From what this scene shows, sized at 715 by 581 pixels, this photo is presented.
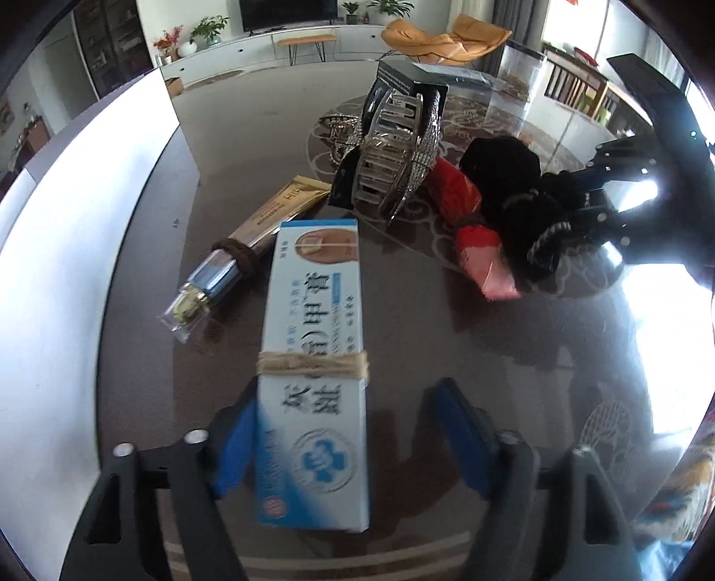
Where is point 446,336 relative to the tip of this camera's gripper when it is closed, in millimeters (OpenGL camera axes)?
(50, 21, -8)

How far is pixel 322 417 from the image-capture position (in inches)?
3.72

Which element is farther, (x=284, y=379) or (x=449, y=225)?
(x=449, y=225)

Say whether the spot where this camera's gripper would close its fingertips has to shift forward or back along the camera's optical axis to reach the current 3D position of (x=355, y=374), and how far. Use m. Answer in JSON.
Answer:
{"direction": "back", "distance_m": 0.029}

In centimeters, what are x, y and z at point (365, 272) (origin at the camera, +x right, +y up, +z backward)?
(0.8, 2.1, -15.4)

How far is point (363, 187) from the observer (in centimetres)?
15.2

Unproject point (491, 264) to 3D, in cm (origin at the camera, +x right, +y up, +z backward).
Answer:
(7.3, 2.4, -12.8)

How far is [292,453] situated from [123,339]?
0.14 meters

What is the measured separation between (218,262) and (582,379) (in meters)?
0.23

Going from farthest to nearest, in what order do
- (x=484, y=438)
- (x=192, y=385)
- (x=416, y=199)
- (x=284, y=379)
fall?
1. (x=416, y=199)
2. (x=192, y=385)
3. (x=284, y=379)
4. (x=484, y=438)

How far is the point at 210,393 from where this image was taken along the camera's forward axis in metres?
0.12

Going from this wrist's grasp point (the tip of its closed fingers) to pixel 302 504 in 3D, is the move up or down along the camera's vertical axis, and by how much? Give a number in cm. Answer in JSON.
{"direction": "down", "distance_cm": 3.3}

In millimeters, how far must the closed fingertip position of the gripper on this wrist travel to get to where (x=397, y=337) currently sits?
32

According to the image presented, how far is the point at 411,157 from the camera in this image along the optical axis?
137mm

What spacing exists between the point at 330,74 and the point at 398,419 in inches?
18.87

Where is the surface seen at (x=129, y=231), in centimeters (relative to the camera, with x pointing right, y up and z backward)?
(-19.4, 6.9, -17.4)

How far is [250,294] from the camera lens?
0.15 meters

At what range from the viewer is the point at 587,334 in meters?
0.14

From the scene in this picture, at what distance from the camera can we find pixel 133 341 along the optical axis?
13.4cm

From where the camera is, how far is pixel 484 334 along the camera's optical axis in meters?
0.14

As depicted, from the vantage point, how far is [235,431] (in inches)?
2.99

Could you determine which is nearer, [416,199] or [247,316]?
[247,316]

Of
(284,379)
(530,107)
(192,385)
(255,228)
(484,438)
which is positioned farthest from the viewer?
(530,107)

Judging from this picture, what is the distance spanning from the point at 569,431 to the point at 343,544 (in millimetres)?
139

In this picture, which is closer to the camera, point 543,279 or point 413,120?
point 413,120

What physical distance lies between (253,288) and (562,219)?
18.0 cm

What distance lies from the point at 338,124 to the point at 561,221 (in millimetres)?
218
